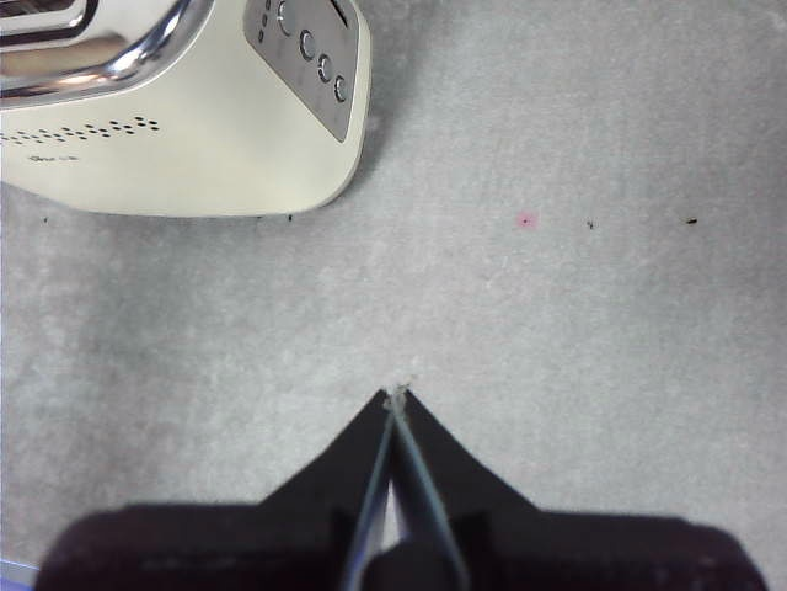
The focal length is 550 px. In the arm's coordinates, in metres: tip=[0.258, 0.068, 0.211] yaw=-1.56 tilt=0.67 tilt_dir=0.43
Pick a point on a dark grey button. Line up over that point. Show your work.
Dark grey button: at (340, 86)
Going straight down, the gripper lands at: (505, 418)
Offset right in the picture ≈ -0.078 m
Offset up in the picture ≈ 0.180 m
Picture right, in the arm's axes = (cos(yaw), sin(yaw)) = (cos(-1.56), sin(-1.56)) = (0.011, -1.000)
Picture up, in the arm's axes = (-sin(yaw), cos(yaw)) = (1.000, 0.011)
Move = offset right * picture right + offset up * picture up = -0.078 * (0.011, -1.000) + 0.180 * (1.000, 0.011) = (0.179, 0.080) m
Target = tip + move = (0.258, 0.068) + (0.179, 0.080) = (0.437, 0.148) m
Distance to move = sqrt(0.179^2 + 0.080^2) = 0.196 m
Lined up before the move (within 0.02 m)? 0.196 >= 0.02, so no
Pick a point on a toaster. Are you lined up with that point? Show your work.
Toaster: at (145, 107)
Going straight down, the gripper lands at: (505, 418)
Offset right in the picture ≈ -0.122 m
Offset up in the picture ≈ 0.118 m
Picture right, in the arm's axes = (cos(yaw), sin(yaw)) = (cos(-1.56), sin(-1.56)) = (0.011, -1.000)
Picture up, in the arm's axes = (-sin(yaw), cos(yaw)) = (1.000, 0.011)
Move = offset right * picture right + offset up * picture up = -0.122 * (0.011, -1.000) + 0.118 * (1.000, 0.011) = (0.117, 0.123) m
Target = tip + move = (0.258, 0.068) + (0.117, 0.123) = (0.375, 0.191) m
Distance to move = sqrt(0.117^2 + 0.123^2) = 0.170 m
Lined up (within 0.02 m)? 0.170 >= 0.02, so no
